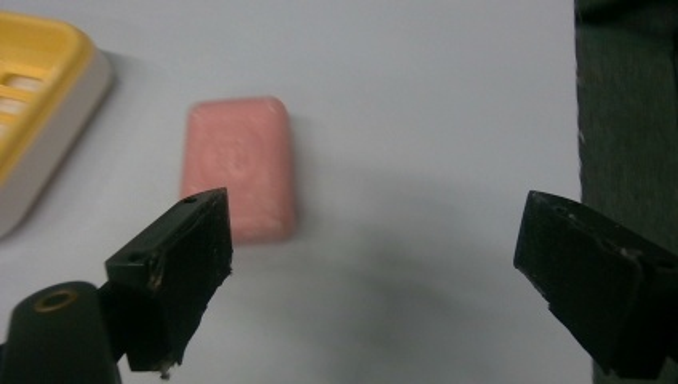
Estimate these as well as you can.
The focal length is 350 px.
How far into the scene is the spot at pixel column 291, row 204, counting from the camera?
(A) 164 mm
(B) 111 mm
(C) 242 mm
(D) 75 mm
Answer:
(A) 164 mm
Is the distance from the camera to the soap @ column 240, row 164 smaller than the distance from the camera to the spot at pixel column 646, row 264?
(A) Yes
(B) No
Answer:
(B) No
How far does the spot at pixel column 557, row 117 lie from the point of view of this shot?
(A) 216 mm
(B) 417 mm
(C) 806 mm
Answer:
(A) 216 mm
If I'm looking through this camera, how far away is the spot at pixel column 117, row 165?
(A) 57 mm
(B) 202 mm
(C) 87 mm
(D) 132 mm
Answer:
(B) 202 mm
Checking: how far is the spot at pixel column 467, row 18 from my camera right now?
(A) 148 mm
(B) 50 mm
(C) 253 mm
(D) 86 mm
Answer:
(C) 253 mm
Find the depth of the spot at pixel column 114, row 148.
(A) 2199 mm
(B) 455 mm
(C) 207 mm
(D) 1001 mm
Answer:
(C) 207 mm
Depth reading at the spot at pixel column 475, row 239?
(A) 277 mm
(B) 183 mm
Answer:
(B) 183 mm
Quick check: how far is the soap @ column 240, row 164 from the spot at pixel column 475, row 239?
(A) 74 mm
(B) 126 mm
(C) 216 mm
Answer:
(B) 126 mm
